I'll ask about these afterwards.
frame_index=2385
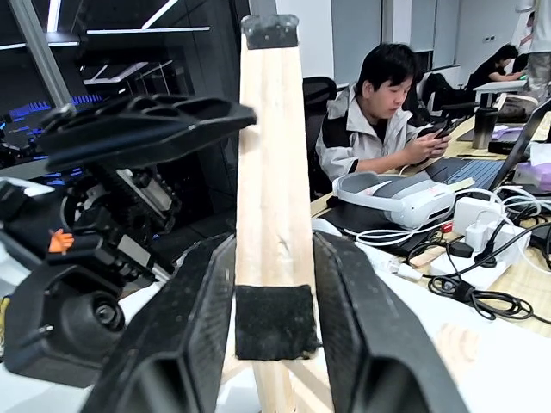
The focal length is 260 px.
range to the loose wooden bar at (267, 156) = 11.2 cm.
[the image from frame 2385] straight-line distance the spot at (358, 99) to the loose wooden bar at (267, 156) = 112.2 cm.
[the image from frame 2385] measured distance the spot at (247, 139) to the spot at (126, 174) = 9.2 cm.
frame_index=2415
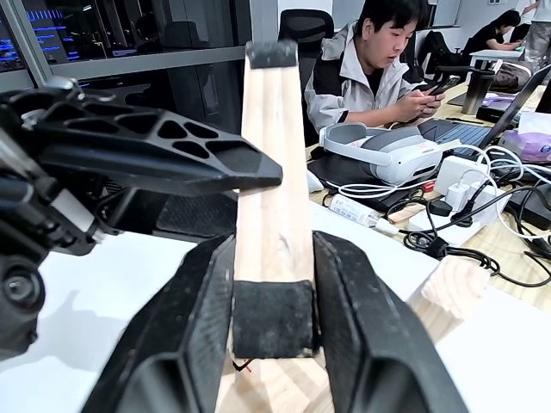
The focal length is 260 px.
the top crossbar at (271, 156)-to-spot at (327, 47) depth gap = 91.8 cm.
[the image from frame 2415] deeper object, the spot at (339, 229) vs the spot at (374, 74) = The spot at (374, 74).
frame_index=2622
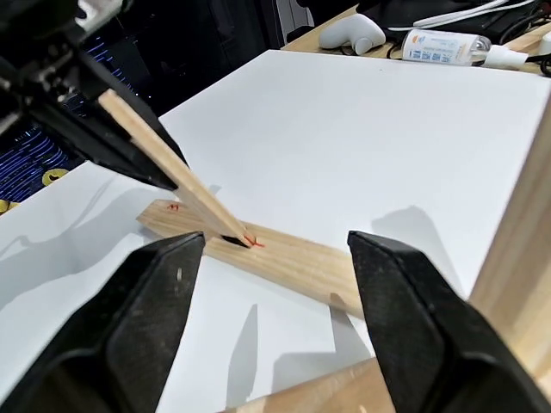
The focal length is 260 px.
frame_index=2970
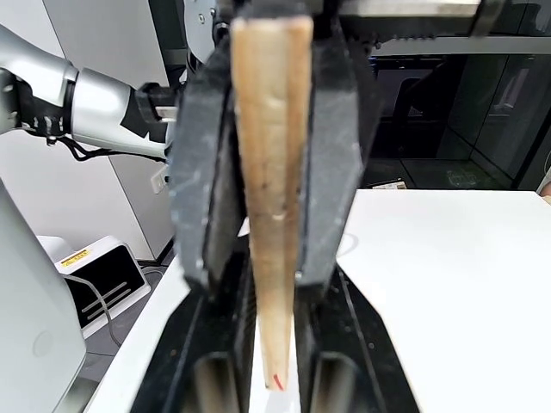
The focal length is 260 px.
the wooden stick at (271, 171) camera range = 5.6 cm.
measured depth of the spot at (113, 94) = 26.7 cm.
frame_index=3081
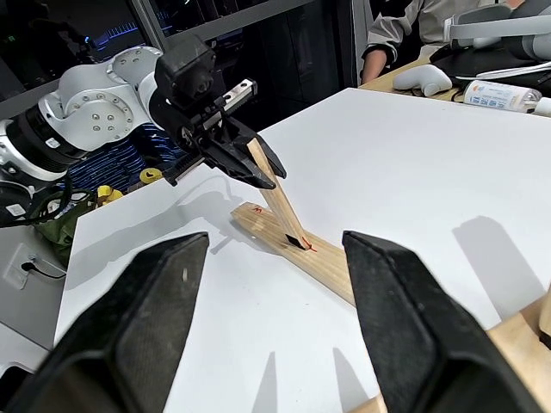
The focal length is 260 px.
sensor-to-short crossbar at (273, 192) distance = 23.8 cm.
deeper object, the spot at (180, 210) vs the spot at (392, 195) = The spot at (180, 210).
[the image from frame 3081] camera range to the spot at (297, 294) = 25.8 cm.
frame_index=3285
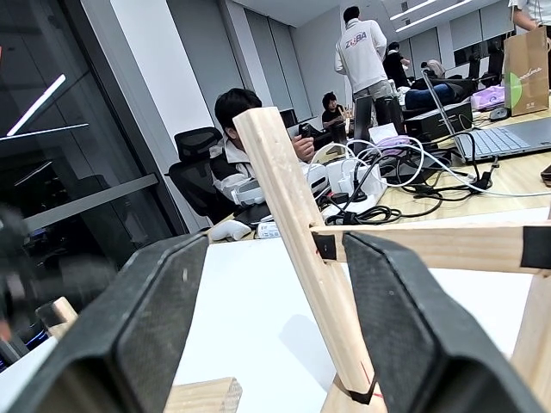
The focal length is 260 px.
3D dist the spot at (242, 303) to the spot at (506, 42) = 128.1 cm.
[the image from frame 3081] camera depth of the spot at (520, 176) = 29.4 cm.
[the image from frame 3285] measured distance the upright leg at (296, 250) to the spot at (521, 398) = 14.6 cm.
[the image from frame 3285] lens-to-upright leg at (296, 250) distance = 18.3 cm.
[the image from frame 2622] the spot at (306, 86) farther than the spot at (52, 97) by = 27.5 cm.
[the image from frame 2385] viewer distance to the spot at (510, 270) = 49.6 cm.
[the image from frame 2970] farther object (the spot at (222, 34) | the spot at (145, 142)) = The spot at (145, 142).
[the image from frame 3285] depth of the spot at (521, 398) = 3.9 cm.
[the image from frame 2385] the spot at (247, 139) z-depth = 11.5 cm.
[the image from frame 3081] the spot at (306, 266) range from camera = 27.0 cm.
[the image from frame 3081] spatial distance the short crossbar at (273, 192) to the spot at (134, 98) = 16.5 cm.
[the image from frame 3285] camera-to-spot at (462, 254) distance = 13.8 cm.
